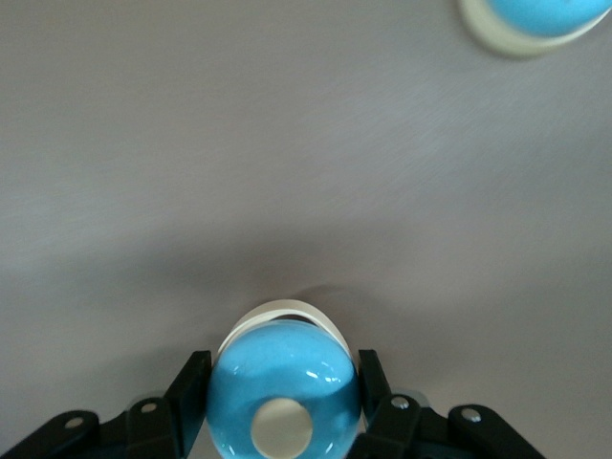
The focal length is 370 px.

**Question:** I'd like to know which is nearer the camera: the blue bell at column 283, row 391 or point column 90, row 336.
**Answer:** The blue bell at column 283, row 391

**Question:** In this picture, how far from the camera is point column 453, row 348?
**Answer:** 18.3 cm

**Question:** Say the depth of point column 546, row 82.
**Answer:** 17.0 cm

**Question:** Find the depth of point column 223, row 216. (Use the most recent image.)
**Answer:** 18.1 cm

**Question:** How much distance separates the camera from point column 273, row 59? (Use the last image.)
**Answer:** 17.4 cm

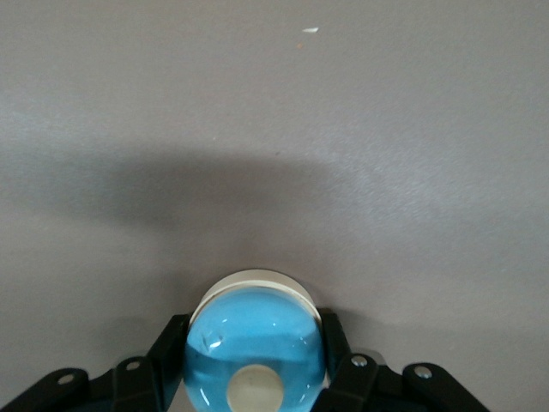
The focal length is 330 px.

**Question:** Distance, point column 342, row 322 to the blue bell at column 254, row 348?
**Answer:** 5.1 cm

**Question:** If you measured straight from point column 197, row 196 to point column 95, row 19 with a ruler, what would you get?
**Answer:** 9.1 cm

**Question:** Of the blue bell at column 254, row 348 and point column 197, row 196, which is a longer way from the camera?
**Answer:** Point column 197, row 196

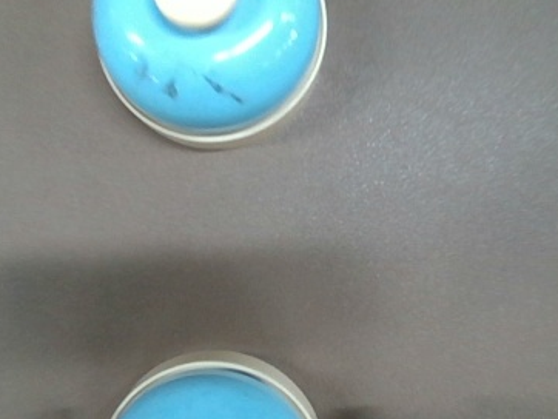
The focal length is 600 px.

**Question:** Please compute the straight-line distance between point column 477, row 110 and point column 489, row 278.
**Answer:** 4.9 cm

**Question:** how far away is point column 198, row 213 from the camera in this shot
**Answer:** 17.4 cm

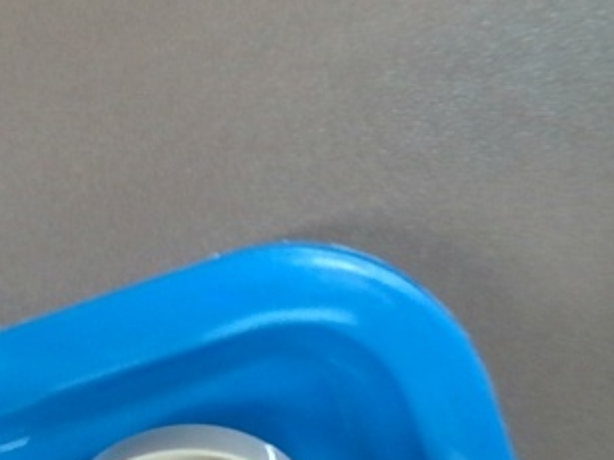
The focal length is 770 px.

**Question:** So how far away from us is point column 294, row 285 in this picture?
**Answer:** 13.6 cm

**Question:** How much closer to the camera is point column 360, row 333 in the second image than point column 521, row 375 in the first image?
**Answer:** 2.8 cm

